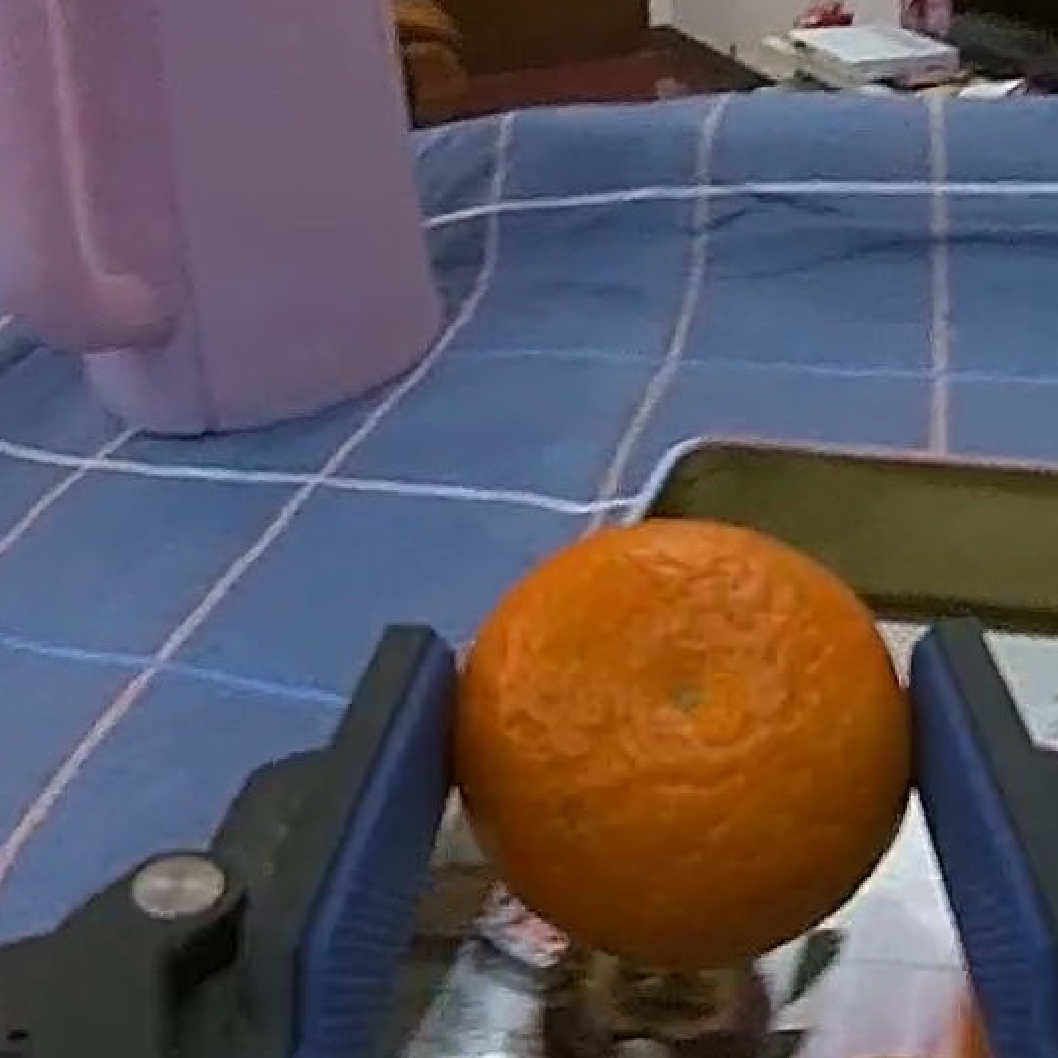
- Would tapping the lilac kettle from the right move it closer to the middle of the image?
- no
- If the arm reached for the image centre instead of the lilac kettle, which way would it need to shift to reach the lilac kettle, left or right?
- left
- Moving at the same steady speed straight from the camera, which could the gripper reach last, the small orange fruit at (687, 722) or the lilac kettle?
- the lilac kettle
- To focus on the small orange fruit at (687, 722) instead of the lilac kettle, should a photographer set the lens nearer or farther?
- nearer
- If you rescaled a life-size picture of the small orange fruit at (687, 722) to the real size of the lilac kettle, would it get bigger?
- yes
